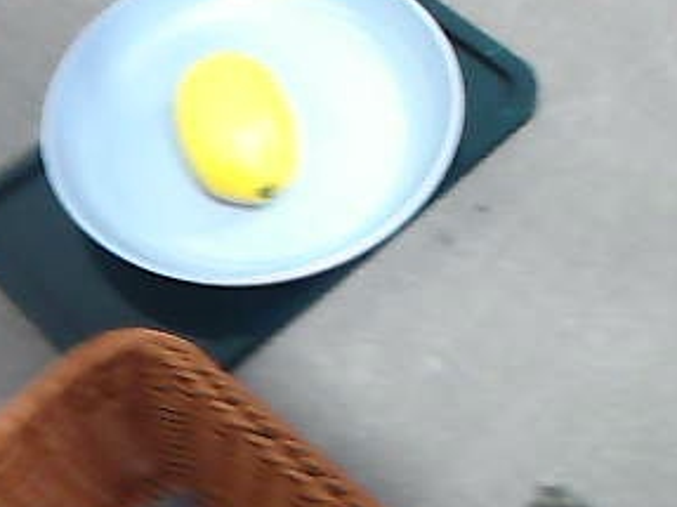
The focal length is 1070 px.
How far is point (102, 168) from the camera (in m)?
0.528
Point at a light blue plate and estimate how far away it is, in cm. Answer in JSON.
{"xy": [371, 74], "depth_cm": 55.4}
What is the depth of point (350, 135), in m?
0.537
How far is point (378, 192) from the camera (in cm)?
51.7
